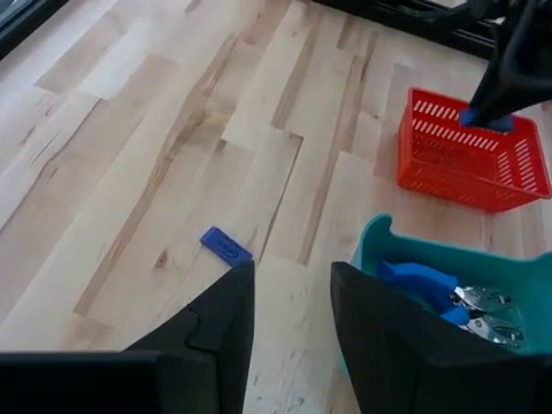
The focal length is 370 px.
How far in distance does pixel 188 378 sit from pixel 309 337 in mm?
293

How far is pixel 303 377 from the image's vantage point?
30.4cm

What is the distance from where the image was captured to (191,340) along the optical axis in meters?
0.061

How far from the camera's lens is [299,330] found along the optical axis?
322 millimetres

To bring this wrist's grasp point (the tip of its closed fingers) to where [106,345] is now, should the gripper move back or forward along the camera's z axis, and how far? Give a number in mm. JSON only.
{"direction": "forward", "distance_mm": 178}

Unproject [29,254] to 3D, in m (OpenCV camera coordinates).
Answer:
(-0.214, 0.041, 0.311)

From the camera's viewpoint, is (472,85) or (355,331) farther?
(472,85)

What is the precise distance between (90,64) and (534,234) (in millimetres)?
550

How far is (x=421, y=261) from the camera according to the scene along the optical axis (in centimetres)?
34.6

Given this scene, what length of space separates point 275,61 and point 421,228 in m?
0.283

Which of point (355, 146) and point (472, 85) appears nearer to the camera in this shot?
point (355, 146)

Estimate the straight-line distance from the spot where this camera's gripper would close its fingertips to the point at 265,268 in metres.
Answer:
0.240

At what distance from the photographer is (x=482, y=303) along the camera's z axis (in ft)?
1.126

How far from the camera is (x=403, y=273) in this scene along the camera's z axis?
0.314 metres

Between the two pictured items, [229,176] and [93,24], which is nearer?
[229,176]

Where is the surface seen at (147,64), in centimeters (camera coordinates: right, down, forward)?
(-15.8, -17.5, 45.3)

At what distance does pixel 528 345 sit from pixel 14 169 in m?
0.510

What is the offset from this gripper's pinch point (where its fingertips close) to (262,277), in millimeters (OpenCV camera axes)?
(-18, 45, 231)

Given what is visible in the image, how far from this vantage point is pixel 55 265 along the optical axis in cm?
31.1

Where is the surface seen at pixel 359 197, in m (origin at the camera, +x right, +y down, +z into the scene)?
(0.090, -0.011, 0.408)

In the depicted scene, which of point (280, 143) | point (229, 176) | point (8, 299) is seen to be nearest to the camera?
point (8, 299)

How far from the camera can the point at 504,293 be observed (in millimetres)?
358

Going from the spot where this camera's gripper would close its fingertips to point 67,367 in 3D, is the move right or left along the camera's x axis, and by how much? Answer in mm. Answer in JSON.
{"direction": "left", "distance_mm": 25}

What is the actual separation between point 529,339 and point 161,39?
52.8cm

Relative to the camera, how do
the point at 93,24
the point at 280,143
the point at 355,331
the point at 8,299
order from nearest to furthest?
the point at 355,331 < the point at 8,299 < the point at 280,143 < the point at 93,24

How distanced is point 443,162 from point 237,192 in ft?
0.840

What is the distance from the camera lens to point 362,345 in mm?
82
